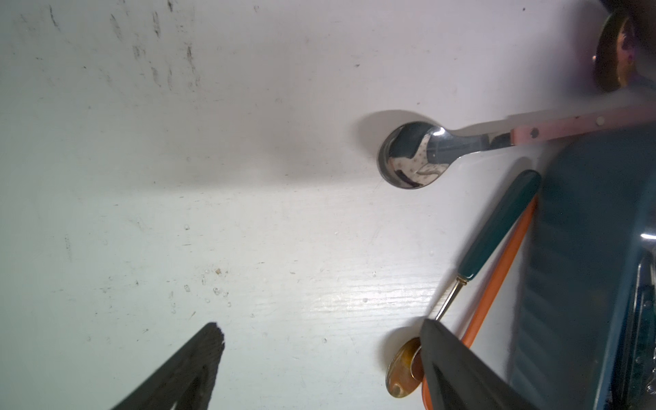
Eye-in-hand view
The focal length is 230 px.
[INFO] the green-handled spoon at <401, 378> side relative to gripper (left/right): right
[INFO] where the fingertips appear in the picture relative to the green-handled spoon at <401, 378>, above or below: above
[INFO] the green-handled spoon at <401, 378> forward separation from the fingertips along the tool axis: 4 cm
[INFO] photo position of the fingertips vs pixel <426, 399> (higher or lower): higher
